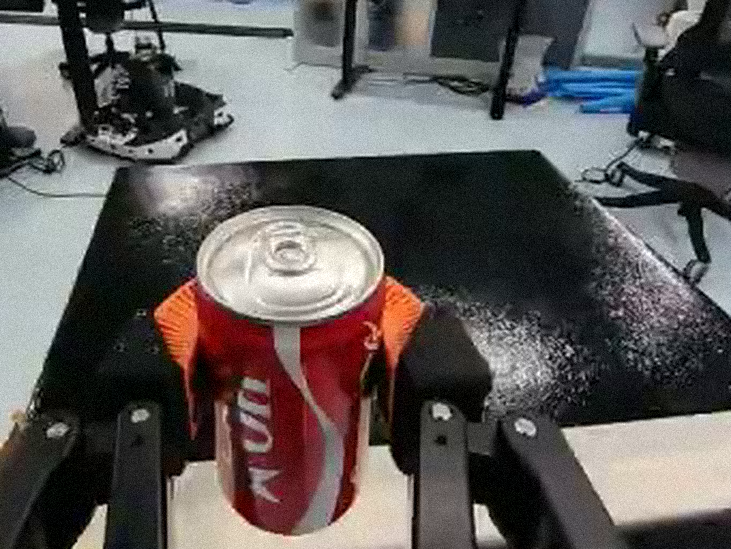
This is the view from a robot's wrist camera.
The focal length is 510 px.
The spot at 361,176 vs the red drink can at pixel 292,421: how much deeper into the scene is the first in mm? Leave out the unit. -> 362
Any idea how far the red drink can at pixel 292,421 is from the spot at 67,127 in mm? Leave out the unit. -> 2741
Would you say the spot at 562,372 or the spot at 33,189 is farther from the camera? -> spot at 33,189
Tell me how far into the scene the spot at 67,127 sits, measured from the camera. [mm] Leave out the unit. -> 2335
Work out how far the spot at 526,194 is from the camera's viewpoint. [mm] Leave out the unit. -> 526
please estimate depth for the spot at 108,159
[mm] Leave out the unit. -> 2103
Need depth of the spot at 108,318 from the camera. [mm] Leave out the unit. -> 336
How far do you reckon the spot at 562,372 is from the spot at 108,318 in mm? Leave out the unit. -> 297
